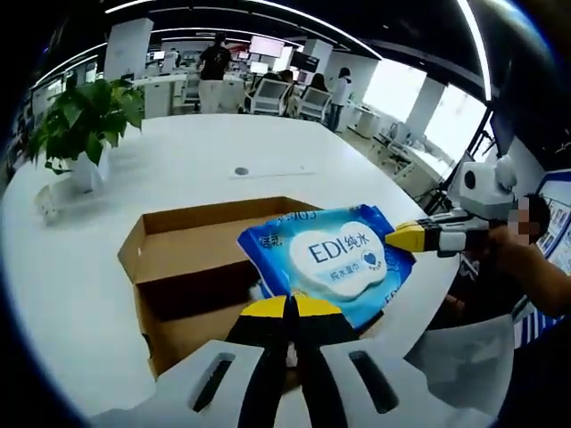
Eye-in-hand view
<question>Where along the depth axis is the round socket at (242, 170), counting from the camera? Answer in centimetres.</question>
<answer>approx. 52.0cm</answer>
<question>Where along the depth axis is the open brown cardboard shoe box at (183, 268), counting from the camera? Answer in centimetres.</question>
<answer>approx. 19.5cm</answer>
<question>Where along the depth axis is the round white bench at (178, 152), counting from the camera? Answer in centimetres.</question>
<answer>approx. 51.1cm</answer>
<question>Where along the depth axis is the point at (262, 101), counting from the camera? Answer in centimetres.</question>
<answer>approx. 227.9cm</answer>
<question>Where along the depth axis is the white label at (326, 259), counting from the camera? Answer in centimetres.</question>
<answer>approx. 14.4cm</answer>
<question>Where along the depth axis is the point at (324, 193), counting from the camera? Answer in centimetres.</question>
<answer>approx. 54.5cm</answer>
